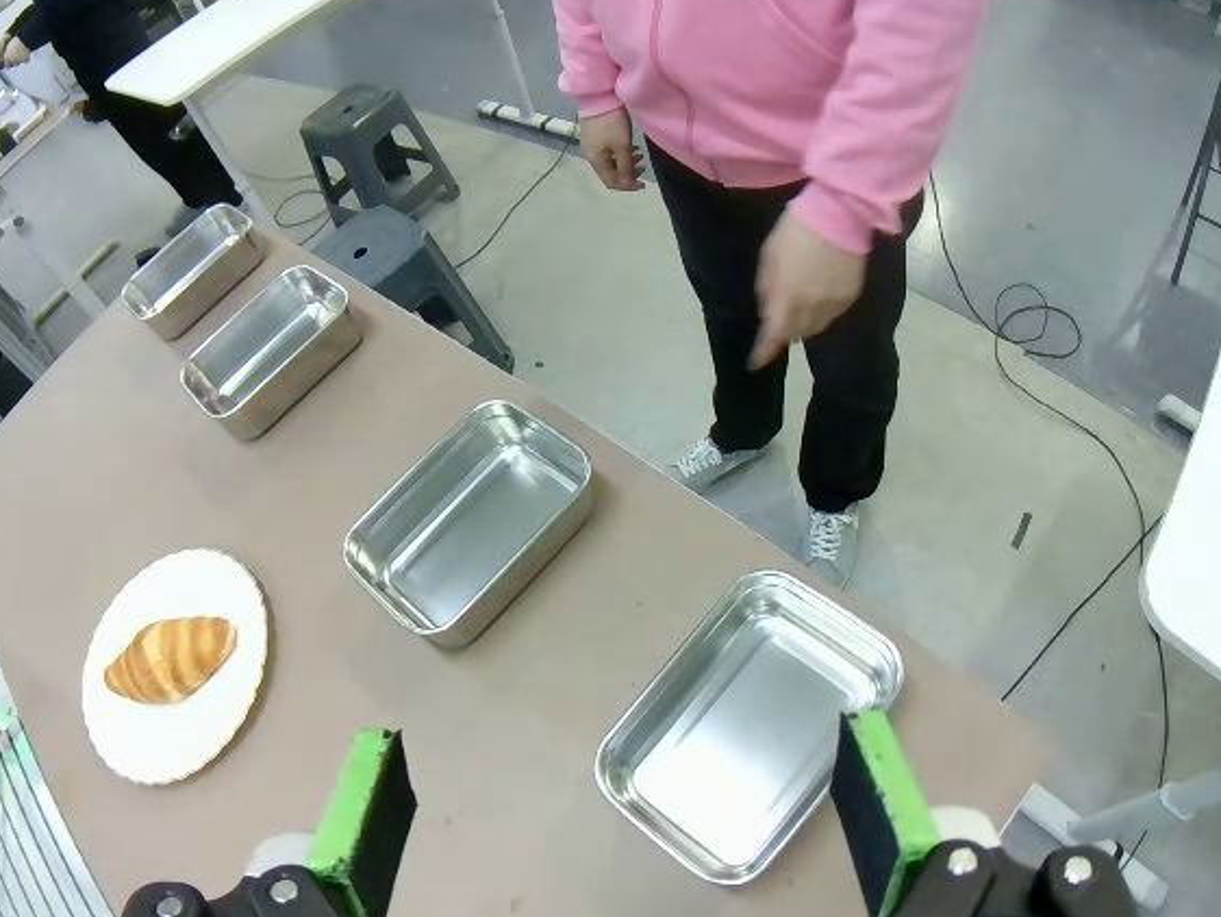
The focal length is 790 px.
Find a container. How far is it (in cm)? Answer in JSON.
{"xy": [718, 759], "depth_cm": 50.4}
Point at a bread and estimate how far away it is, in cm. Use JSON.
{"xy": [172, 659], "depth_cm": 59.5}
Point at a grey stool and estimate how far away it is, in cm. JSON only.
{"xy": [385, 248], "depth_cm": 159.1}
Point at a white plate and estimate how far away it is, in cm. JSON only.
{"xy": [148, 742], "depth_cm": 59.6}
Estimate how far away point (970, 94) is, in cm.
206.1
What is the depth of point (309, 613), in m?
0.633
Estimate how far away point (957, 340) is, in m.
1.667
